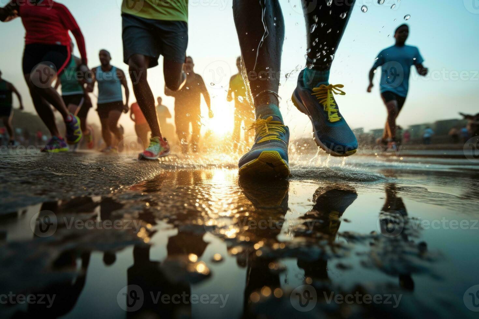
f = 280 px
<question>Which is further into the scene, the spot at column 143, row 88 or the yellow shoelace at column 329, row 99?
[A] the spot at column 143, row 88
[B] the yellow shoelace at column 329, row 99</question>
<answer>[A] the spot at column 143, row 88</answer>
<question>At what distance from the camera does the blue running shoe at column 326, row 117 appear?
[A] 0.668 metres
[B] 0.312 metres</question>
<answer>[A] 0.668 metres</answer>
<question>Tell me the distance from the camera to the spot at column 279, row 175.
[A] 0.894 metres
[B] 0.551 metres
[C] 1.452 metres
[D] 2.358 metres</question>
<answer>[B] 0.551 metres</answer>
